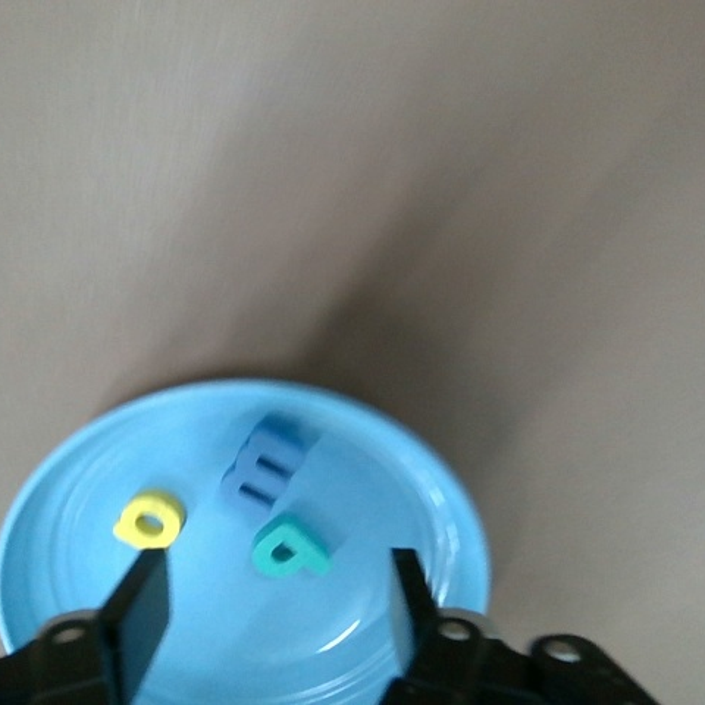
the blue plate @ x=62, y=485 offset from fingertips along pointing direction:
5.6 centimetres
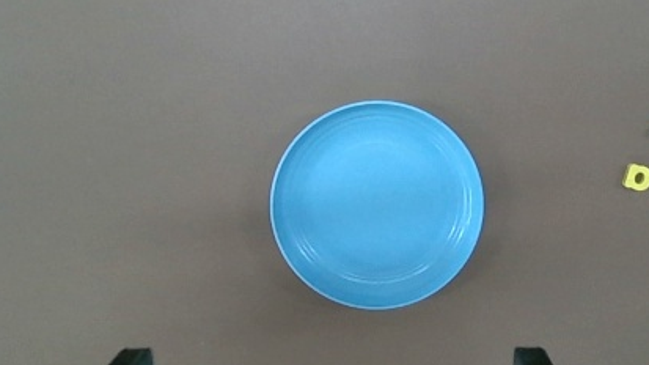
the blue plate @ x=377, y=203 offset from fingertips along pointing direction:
41.5 centimetres
